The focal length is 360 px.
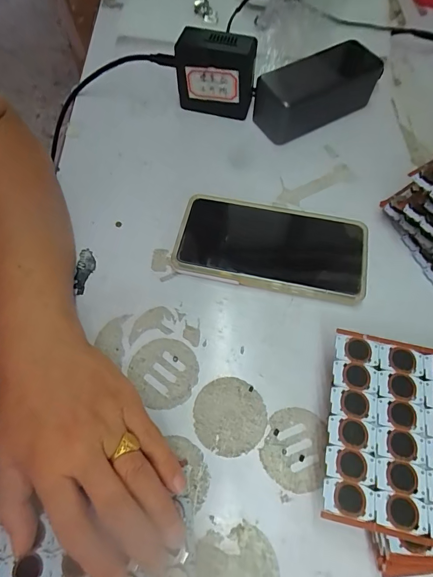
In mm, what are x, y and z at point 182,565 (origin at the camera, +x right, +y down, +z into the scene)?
(-22, 174, 228)

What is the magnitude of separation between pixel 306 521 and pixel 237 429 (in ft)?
0.236

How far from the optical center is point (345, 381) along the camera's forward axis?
9.59 inches

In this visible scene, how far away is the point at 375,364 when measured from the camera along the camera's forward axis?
9.79 inches

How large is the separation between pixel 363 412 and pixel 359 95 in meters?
0.335

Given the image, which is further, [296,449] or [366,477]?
[296,449]

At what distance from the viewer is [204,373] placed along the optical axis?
0.284 meters

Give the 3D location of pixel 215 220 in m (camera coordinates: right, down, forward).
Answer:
(-0.001, -0.063, 0.337)

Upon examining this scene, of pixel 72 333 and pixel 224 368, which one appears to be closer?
pixel 72 333

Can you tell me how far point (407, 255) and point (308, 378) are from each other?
0.153 m

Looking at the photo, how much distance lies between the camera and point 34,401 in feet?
0.753

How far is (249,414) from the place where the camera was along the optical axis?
0.270 m

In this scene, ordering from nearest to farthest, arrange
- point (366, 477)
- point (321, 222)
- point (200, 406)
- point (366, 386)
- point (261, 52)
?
point (366, 477) < point (366, 386) < point (200, 406) < point (321, 222) < point (261, 52)

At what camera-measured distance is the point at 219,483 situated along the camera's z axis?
25.1 centimetres

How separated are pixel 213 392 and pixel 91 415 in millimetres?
91

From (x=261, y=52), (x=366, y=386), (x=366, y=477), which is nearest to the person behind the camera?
(x=366, y=477)

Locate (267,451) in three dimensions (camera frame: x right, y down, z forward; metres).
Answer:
(0.036, 0.117, 0.260)

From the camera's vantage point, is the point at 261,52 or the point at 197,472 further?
the point at 261,52

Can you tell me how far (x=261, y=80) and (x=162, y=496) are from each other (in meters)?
0.376

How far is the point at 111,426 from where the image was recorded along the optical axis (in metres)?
0.230

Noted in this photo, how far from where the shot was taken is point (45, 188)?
318mm

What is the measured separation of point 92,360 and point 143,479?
0.276 feet

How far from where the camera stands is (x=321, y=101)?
0.375 m
